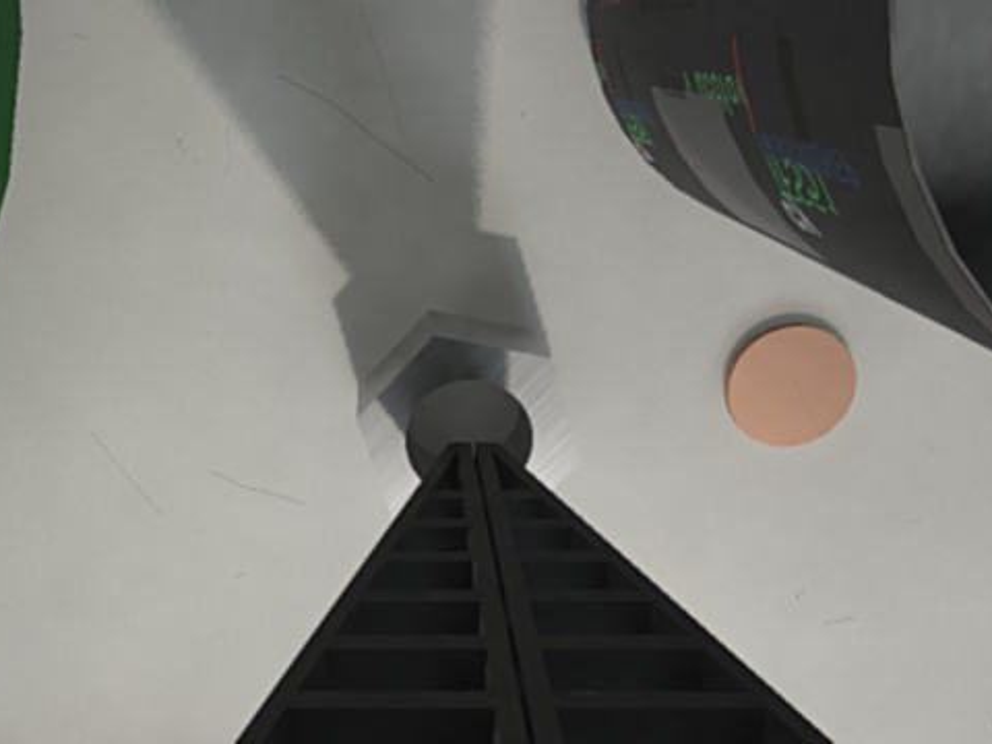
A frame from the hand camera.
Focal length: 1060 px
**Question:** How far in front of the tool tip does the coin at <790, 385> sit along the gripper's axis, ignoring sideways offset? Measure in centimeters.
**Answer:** Still 1.4 cm.

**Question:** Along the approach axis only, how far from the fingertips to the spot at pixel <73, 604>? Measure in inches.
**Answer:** About 0.4 in, forward only.

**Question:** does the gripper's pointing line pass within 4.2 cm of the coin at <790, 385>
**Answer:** Nope

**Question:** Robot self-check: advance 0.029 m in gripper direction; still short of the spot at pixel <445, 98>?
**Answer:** Nope

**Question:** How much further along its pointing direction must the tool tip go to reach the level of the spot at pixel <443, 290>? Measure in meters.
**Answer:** Around 0.015 m forward.

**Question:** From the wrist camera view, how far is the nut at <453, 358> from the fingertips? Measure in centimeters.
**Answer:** approx 1.9 cm

